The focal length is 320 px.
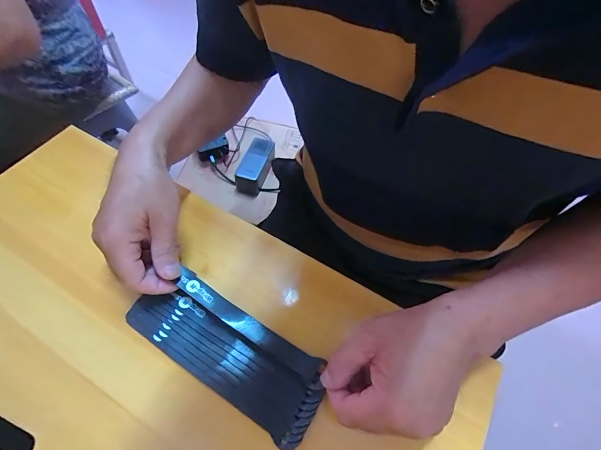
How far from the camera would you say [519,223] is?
0.324m

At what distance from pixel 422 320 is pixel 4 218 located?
1.674 ft

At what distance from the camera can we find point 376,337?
0.820 ft

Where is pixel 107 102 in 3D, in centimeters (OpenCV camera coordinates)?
(-44.4, -28.2, 73.0)

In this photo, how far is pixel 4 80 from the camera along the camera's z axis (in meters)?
0.561

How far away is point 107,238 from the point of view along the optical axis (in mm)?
264

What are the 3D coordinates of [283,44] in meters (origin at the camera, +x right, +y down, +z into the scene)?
(-0.014, -0.151, 0.270)

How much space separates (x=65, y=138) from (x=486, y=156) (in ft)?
1.776

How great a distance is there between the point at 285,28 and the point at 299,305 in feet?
0.852

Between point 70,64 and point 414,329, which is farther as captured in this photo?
point 70,64

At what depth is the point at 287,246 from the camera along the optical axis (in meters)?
0.363

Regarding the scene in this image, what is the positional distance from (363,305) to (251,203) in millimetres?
446

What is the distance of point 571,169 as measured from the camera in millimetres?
297

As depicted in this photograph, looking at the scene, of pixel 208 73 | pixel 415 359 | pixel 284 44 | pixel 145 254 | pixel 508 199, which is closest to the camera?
pixel 415 359

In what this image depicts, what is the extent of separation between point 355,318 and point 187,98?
0.967ft

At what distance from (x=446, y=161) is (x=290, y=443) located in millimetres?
334

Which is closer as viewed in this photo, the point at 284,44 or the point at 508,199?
the point at 284,44

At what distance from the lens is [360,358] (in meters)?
0.252

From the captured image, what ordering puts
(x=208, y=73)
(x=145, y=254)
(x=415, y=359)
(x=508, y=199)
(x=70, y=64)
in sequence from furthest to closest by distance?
(x=70, y=64) > (x=208, y=73) > (x=508, y=199) > (x=145, y=254) > (x=415, y=359)

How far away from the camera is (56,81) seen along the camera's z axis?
1.949ft

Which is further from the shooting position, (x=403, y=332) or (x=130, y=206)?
(x=130, y=206)

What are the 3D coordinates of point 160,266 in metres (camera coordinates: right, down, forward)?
(-0.132, 0.039, 0.295)

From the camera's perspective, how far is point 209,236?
37.1cm
